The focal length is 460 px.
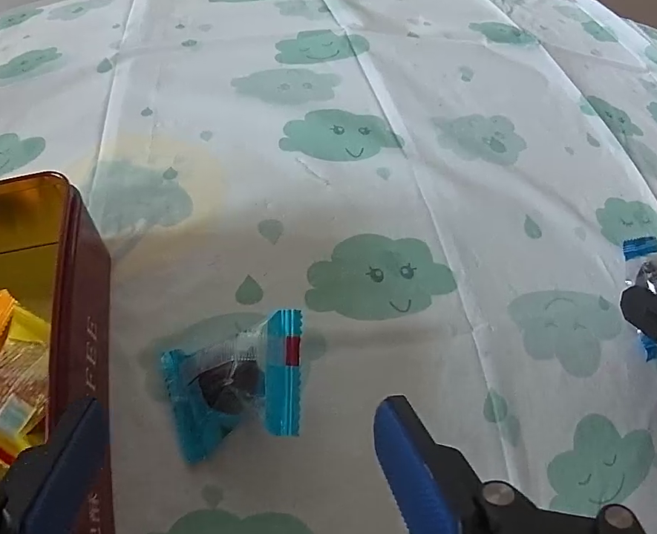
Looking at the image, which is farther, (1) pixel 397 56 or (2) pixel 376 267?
(1) pixel 397 56

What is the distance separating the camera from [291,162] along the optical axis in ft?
0.776

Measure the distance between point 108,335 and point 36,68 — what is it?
0.839 feet

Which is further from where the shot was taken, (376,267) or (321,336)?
(376,267)

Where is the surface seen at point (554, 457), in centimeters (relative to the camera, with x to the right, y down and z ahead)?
(9.9, 7.7, 16.4)

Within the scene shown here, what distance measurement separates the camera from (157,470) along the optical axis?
147 mm

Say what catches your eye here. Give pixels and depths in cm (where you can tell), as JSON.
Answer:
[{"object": "open rectangular tin", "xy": [90, 373], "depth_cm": 14.2}, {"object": "blue-ended clear snack packet", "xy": [234, 388]}, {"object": "cloud-print tablecloth", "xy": [320, 114], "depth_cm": 26.1}]

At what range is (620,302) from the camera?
0.204m

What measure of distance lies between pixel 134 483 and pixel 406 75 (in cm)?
28.9

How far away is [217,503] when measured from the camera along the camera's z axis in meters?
0.144

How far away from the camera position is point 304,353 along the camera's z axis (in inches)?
7.07

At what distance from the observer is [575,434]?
17.0 cm

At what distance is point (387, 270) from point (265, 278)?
54 mm

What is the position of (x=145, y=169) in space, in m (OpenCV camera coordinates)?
(-0.096, -0.053, 0.226)

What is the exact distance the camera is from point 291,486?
0.494ft

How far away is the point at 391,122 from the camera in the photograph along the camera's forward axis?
263mm

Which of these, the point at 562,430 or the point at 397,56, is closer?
the point at 562,430

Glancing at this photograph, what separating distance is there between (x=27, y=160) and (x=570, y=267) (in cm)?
31.3
